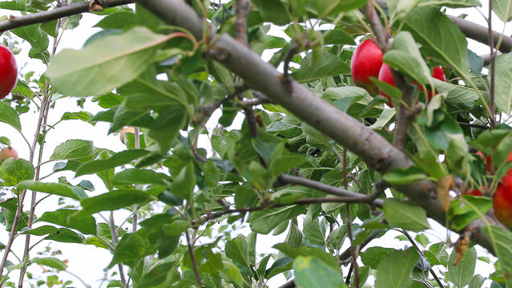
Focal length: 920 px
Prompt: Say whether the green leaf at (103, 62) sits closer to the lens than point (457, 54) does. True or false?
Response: true

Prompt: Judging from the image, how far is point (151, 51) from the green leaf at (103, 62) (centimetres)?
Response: 3.5

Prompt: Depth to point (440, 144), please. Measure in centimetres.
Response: 73.1

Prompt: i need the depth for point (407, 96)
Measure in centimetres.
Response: 75.0

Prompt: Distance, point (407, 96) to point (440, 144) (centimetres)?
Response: 5.1

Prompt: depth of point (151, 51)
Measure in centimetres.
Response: 66.4

